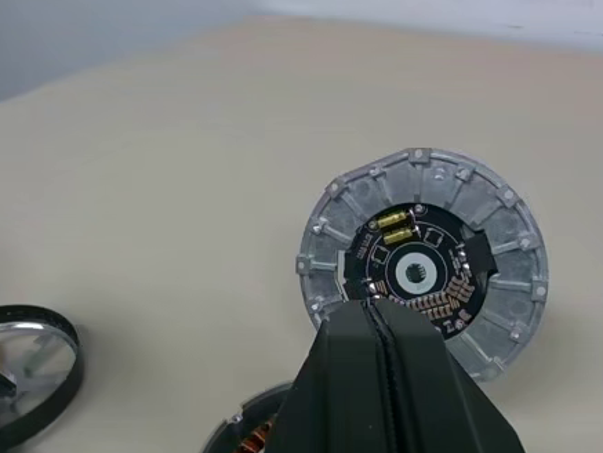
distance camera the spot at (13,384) 25.2 centimetres
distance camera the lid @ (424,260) 20.2 centimetres
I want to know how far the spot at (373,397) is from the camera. 6.5 centimetres
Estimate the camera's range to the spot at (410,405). 6.3 centimetres
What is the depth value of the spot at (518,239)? 18.4 centimetres
